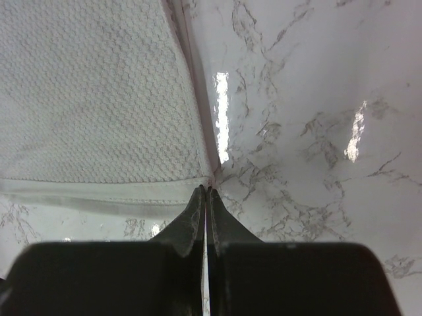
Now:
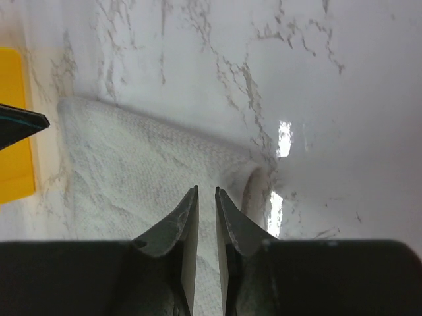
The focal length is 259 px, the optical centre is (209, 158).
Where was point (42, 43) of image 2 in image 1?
out of view
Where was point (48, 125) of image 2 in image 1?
out of view
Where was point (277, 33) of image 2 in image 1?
out of view
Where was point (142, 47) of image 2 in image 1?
out of view
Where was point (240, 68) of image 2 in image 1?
out of view
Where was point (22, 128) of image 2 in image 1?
out of view
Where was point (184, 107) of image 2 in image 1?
out of view
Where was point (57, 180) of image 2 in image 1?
out of view
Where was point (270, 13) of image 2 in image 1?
out of view
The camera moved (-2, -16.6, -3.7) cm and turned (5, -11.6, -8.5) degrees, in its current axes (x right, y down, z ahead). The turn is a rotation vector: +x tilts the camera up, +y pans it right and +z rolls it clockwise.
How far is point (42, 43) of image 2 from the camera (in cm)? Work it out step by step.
Same point in image 1: out of view, so can't triangulate
Depth by eye: about 31.4 cm
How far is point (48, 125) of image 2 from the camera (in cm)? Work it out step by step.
Same point in image 1: out of view, so can't triangulate
Depth by eye: about 24.5 cm
